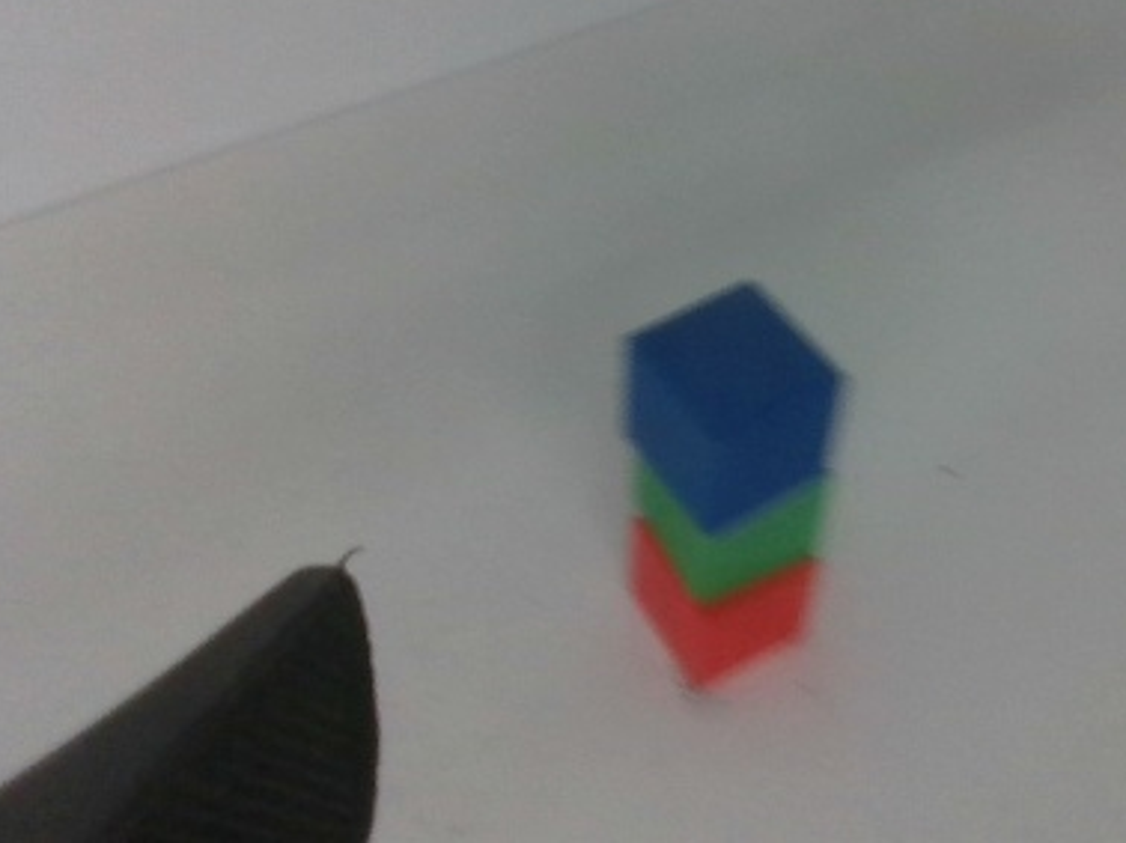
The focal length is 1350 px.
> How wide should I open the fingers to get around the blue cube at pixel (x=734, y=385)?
2.6 in
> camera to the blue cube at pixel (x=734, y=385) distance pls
15.8 in
